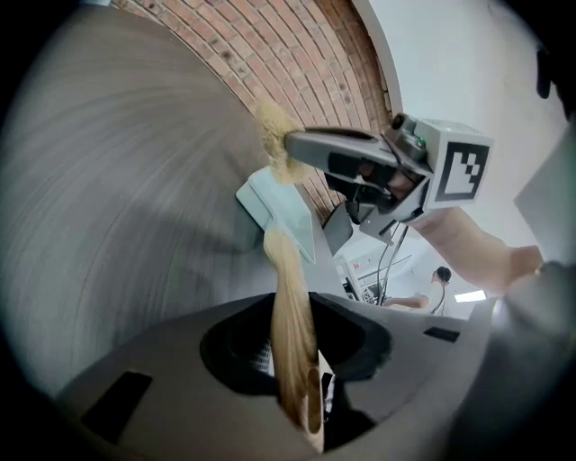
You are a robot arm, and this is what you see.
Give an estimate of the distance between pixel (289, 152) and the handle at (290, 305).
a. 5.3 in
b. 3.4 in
a
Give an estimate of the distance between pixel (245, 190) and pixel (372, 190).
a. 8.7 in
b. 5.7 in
b
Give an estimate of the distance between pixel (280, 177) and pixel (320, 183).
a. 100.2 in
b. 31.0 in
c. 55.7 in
b
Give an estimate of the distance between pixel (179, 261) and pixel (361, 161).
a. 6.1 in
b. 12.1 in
a
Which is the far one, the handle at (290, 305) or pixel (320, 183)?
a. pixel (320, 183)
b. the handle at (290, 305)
a
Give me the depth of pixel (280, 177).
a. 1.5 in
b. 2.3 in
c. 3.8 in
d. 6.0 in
d
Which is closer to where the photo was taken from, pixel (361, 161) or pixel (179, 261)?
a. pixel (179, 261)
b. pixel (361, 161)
a
